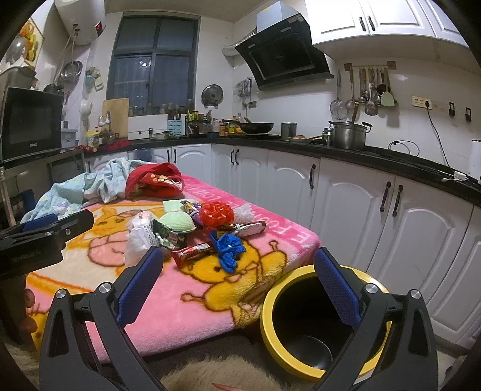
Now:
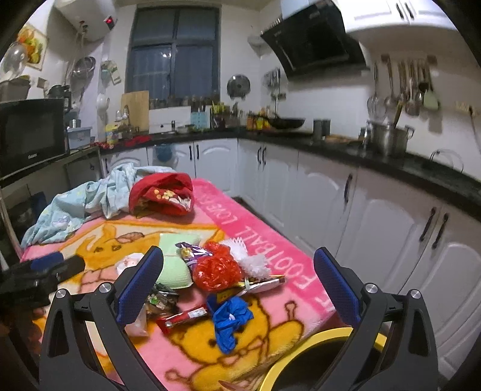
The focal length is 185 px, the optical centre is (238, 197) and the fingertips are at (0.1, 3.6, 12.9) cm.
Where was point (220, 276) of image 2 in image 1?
[220, 212]
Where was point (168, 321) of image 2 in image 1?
[180, 252]
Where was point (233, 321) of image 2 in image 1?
[232, 247]
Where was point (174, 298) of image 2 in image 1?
[183, 236]
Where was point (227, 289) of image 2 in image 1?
[224, 228]
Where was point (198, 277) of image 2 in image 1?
[203, 214]
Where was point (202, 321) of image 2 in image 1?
[206, 256]
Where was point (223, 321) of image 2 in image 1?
[224, 248]
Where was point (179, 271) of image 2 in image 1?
[184, 219]
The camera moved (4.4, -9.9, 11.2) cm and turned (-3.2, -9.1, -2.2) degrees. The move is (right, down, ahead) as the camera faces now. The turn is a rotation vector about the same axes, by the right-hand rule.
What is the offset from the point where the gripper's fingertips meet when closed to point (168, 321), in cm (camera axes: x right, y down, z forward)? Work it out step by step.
Same point in image 1: (180, 252)
Lens distortion: too large to triangulate
Estimated depth: about 20.3 cm
Right of the camera: about -9.9 cm
Down from the camera: about 17.5 cm
From the fingertips = (right, down, depth) - fingertips = (-9.9, 17.5, 20.3) - (0.1, 3.6, 12.9) = (-10.0, 13.9, 7.4) cm
Between the fingers? no
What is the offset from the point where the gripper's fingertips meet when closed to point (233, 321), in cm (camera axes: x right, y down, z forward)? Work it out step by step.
Same point in image 1: (232, 247)
Lens distortion: too large to triangulate
Estimated depth: about 21.2 cm
Right of the camera: about -0.8 cm
Down from the camera: about 17.0 cm
From the fingertips = (right, down, depth) - fingertips = (-0.8, 17.0, 21.2) - (0.1, 3.6, 12.9) = (-0.9, 13.4, 8.3) cm
Between the fingers? no
